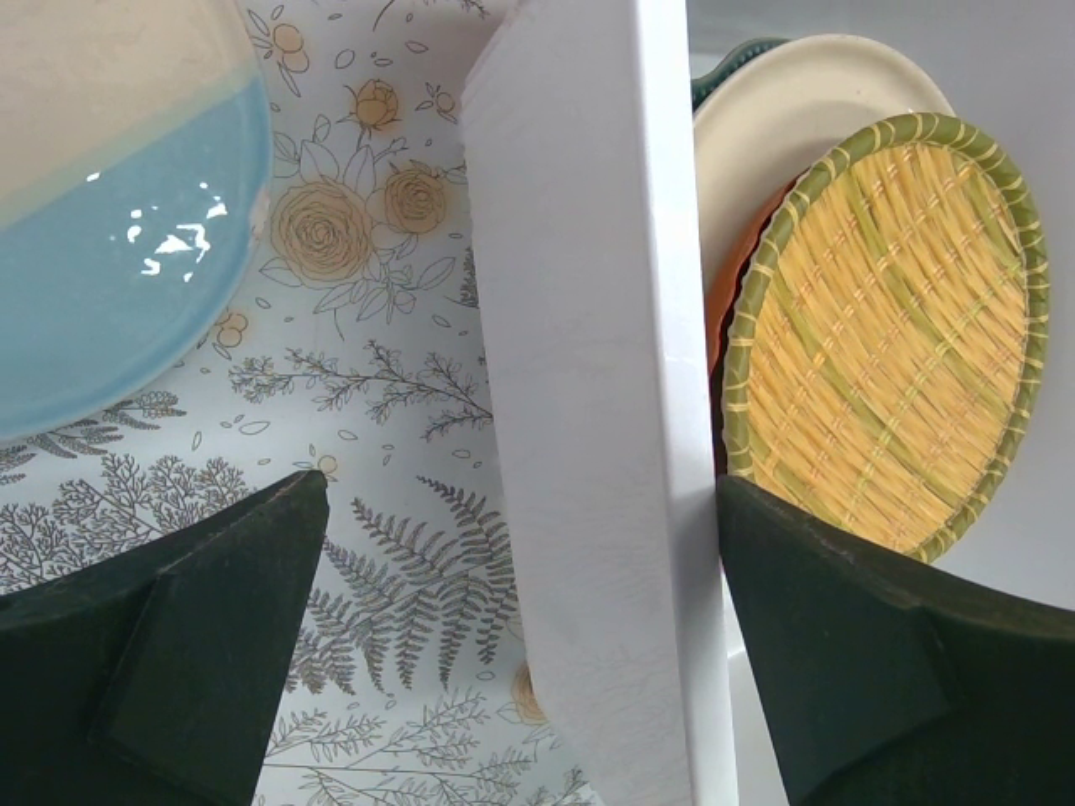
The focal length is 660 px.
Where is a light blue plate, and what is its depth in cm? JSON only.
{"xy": [121, 267], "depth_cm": 22.9}
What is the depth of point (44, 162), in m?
0.216
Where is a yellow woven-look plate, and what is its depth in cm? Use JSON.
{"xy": [886, 336], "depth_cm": 25.6}
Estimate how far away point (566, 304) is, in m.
0.177
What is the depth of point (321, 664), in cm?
27.6
